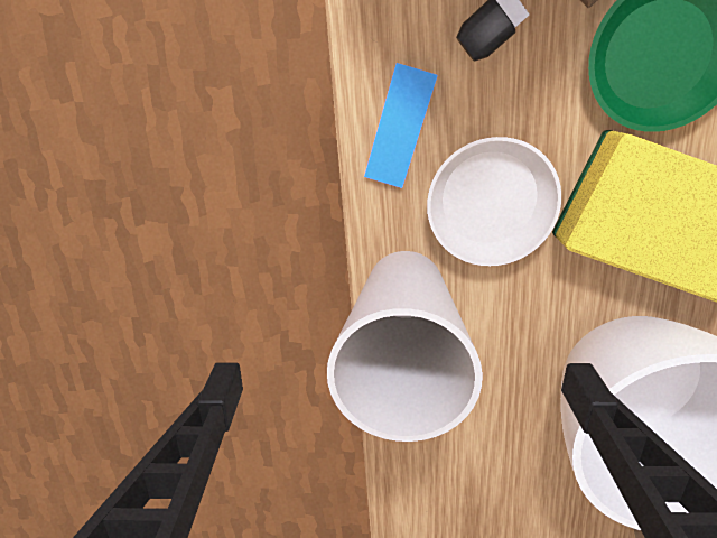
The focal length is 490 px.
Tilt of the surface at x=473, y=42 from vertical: 78°
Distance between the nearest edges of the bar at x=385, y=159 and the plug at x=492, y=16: 18mm
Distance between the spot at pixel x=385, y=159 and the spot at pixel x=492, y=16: 87mm
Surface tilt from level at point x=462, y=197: 0°
